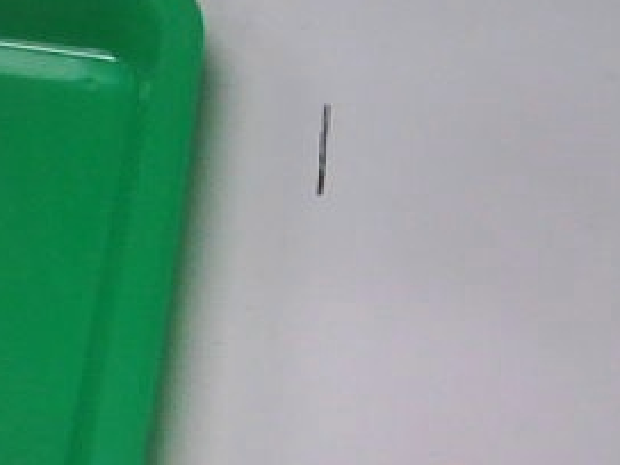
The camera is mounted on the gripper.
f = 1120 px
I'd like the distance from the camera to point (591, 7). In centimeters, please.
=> 43.3 centimeters
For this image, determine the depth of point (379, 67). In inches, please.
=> 16.0 inches
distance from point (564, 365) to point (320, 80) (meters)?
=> 0.131 meters
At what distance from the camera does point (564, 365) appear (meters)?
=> 0.351 meters
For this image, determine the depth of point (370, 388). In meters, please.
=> 0.339 meters
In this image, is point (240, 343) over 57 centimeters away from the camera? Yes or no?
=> no
